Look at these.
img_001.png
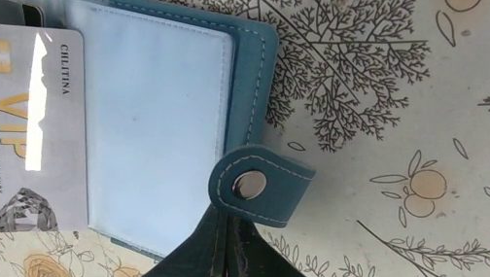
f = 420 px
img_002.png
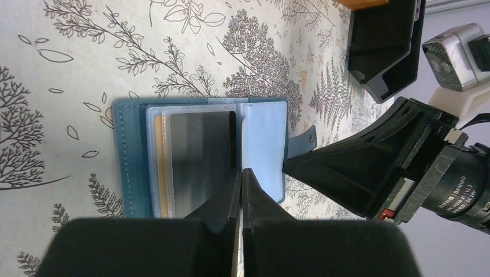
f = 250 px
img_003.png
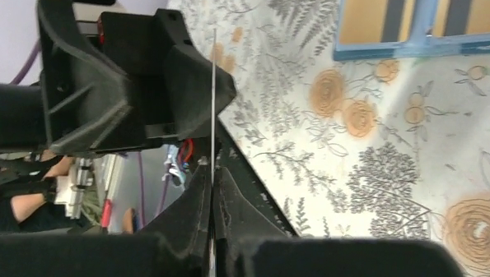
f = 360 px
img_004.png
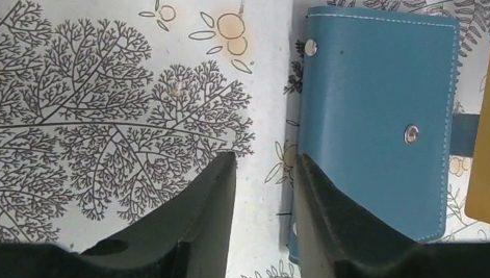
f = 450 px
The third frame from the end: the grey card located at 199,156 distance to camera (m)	0.15
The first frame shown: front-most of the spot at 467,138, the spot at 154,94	spot at 467,138
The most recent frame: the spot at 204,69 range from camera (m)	0.16
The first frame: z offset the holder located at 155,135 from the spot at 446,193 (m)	0.02
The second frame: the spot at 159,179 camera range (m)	0.14
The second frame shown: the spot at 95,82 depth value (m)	0.11
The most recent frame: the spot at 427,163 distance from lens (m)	0.20
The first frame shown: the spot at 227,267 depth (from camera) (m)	0.09
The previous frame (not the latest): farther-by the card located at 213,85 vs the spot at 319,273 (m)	0.16
